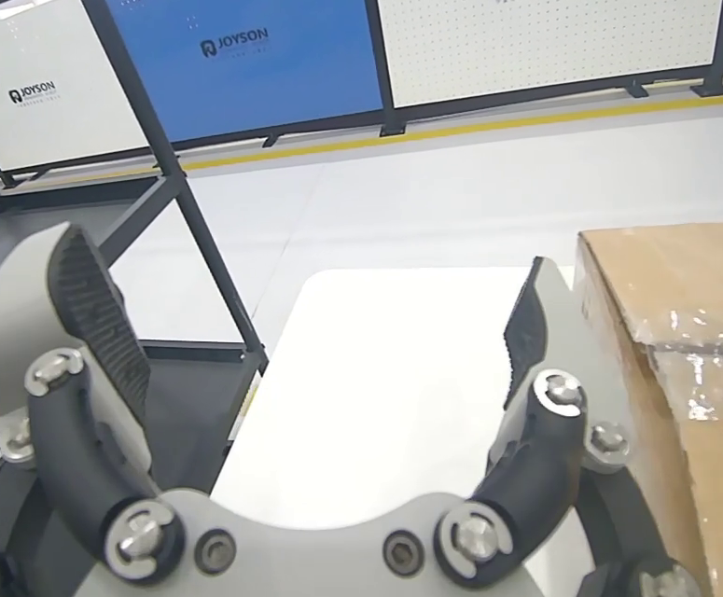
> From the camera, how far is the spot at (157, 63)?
About 2.10 m
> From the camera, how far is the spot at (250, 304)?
About 1.46 m
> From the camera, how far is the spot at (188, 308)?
About 1.48 m
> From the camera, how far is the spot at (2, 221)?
About 0.56 m
